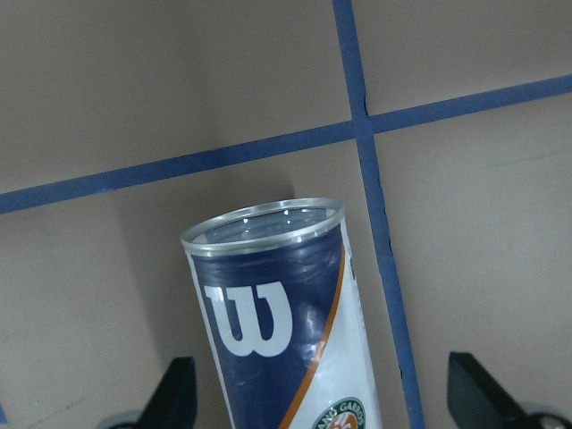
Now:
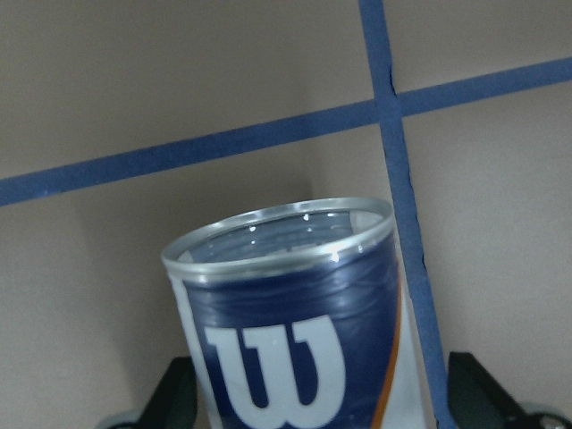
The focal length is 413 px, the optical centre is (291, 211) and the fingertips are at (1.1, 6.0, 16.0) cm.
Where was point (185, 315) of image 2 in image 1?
[194, 277]
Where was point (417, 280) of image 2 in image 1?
[385, 260]
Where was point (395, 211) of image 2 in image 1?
[368, 206]
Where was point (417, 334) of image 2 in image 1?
[385, 302]
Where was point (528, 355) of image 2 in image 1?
[475, 321]
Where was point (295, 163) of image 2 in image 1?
[289, 169]
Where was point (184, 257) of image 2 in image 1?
[196, 240]
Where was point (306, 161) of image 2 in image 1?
[298, 168]
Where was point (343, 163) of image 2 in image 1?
[327, 169]
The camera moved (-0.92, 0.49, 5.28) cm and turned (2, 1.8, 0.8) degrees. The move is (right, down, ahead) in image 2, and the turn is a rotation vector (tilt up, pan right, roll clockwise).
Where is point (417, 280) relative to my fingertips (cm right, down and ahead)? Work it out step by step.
In image 1: (385, 260)
Lens distortion: small
Corrected for the turn = (385, 260) rotated by (-2, -1.8, -0.8) degrees = (373, 273)
Parallax in x = 373 - 417 = -44 px
Pixels from centre = 373 - 291 = 82 px
Depth = (focal length · move right - pixels from centre · move ahead) / parallax = (413 · (-0.92) - 82 · 5.28) / (-44) = (-379.96 - 432.96) / (-44) = -812.92 / (-44) = 18.5 cm
Right of the camera = (x - centre x) · depth / focal length = (417 - 291) · 18.5 / 413 = 5.6 cm
Down from the camera = (y - centre y) · depth / focal length = (280 - 211) · 18.5 / 413 = 3.1 cm
Offset = (right, down, depth) - fingertips = (5.6, 3.1, 18.5) - (1.1, 6.0, 16.0) = (4.5, -2.9, 2.5) cm
Between the fingers? no
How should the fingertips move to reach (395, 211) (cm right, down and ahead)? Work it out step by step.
In image 1: (368, 206)
Lens distortion: small
Corrected for the turn = (368, 206) rotated by (-2, -1.8, -0.8) degrees = (355, 219)
Parallax in x = 355 - 395 = -40 px
Pixels from centre = 355 - 291 = 64 px
Depth = (focal length · move right - pixels from centre · move ahead) / parallax = (413 · (-0.92) - 64 · 5.28) / (-40) = (-379.96 - 337.92) / (-40) = -717.88 / (-40) = 17.9 cm
Right of the camera = (x - centre x) · depth / focal length = (395 - 291) · 17.9 / 413 = 4.5 cm
Down from the camera = (y - centre y) · depth / focal length = (211 - 211) · 17.9 / 413 = 0.0 cm
Offset = (right, down, depth) - fingertips = (4.5, 0.0, 17.9) - (1.1, 6.0, 16.0) = (3.4, -6.0, 1.9) cm
Between the fingers? no
